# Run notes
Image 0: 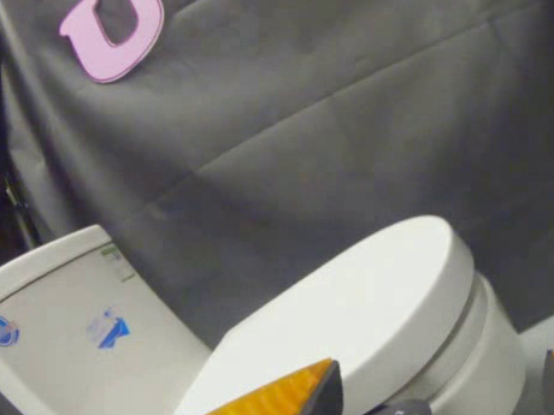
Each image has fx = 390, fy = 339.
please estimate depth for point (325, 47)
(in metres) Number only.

0.726

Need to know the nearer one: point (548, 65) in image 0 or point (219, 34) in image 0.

point (548, 65) in image 0

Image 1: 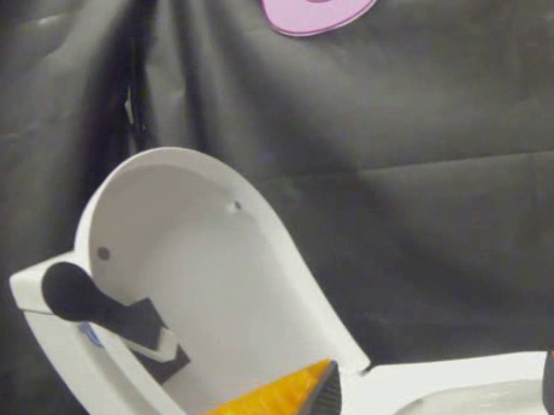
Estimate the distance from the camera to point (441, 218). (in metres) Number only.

0.683

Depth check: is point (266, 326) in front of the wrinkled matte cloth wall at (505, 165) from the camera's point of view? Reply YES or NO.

YES

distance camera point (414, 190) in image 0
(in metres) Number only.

0.719

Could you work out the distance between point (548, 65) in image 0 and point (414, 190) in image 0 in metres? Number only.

0.397

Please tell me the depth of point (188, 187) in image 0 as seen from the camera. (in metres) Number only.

0.872

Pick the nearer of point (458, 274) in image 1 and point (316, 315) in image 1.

point (316, 315) in image 1

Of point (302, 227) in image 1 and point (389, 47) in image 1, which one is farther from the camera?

point (302, 227) in image 1

